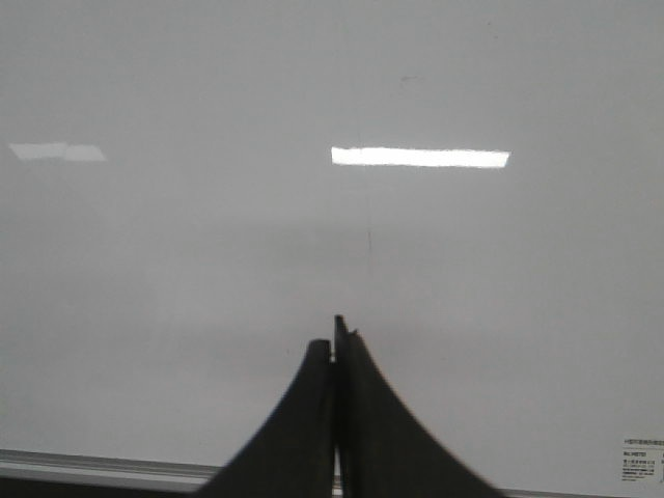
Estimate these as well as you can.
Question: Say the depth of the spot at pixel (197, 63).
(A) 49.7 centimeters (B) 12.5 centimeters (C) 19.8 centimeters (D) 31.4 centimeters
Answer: D

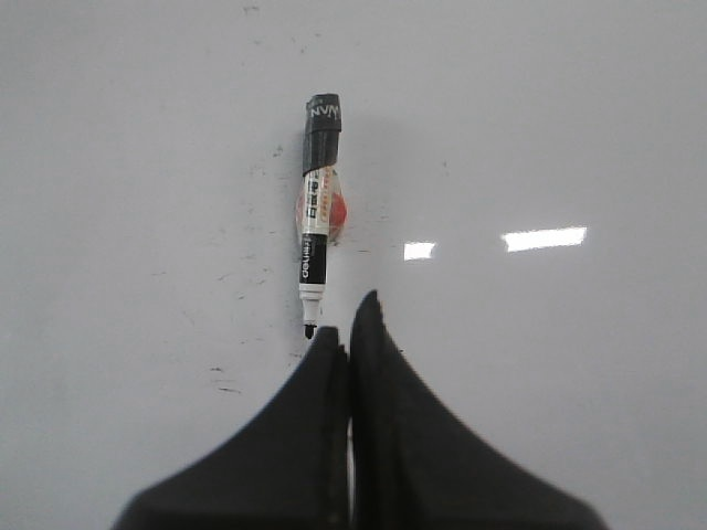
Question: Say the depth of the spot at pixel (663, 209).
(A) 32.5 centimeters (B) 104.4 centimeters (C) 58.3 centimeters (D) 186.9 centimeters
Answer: A

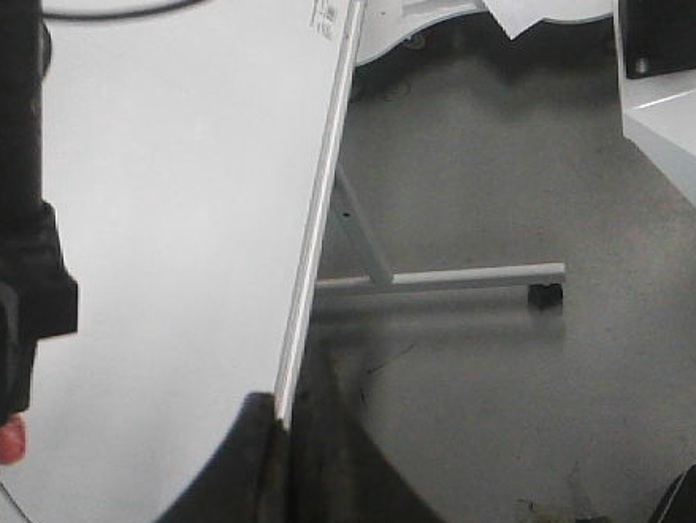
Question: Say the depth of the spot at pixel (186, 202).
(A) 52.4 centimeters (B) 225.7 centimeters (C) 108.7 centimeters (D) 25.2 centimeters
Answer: A

